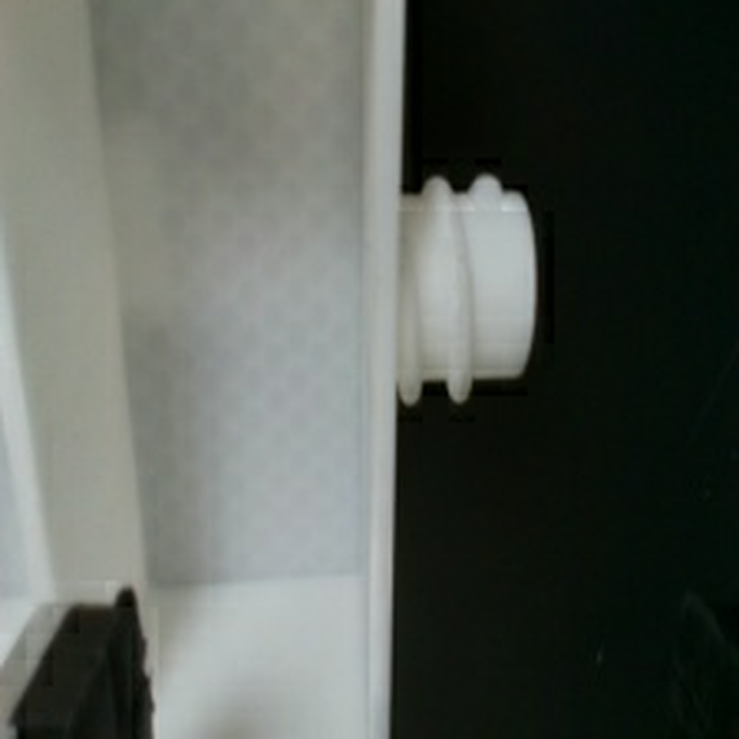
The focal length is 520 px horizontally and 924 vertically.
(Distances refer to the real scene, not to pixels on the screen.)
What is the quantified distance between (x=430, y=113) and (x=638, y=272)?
60 millimetres

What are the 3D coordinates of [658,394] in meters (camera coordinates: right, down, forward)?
(0.078, 0.005, 0.144)

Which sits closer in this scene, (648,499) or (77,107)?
(77,107)

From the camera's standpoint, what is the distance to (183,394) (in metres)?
0.13

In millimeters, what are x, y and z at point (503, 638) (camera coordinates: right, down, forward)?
(39, 48, 160)

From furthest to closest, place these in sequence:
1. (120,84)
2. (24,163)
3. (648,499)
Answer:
(648,499)
(120,84)
(24,163)

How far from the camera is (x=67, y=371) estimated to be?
0.336ft

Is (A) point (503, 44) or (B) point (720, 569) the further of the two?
(B) point (720, 569)

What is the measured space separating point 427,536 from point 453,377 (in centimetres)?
5.8

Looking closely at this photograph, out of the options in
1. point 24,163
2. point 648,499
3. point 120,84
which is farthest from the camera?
point 648,499

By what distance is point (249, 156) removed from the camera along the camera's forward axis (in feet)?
0.40

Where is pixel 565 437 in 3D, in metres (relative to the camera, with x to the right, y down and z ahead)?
(0.053, 0.012, 0.146)

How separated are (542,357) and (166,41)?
3.99 inches

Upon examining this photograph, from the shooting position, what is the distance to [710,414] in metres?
0.15

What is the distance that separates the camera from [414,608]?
15.5 centimetres

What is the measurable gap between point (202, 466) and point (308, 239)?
1.77 inches

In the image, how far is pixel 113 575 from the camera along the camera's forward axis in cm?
12.3

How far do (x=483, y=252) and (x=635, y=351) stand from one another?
0.07 m

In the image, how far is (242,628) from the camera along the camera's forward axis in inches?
5.48

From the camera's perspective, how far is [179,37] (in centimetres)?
11.4

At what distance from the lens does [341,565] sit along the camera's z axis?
14.7 centimetres
